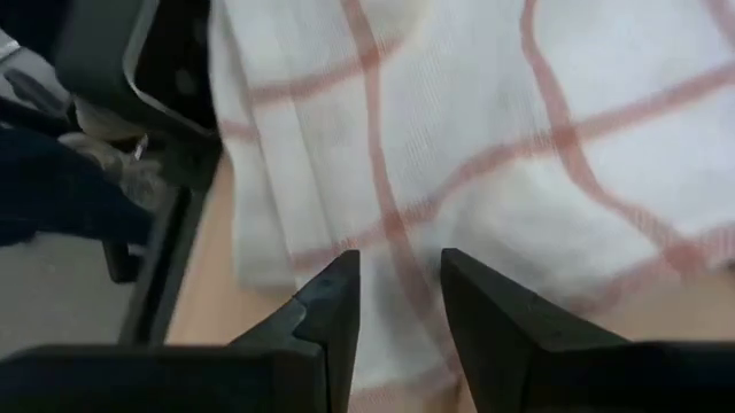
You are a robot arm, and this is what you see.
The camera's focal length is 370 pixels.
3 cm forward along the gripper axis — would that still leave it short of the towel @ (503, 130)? no
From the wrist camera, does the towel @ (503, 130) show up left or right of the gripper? Easy: right.
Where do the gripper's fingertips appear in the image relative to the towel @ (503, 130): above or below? In the image, the gripper's fingertips are below the towel @ (503, 130).
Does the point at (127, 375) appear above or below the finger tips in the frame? In the frame, the point at (127, 375) is below the finger tips.
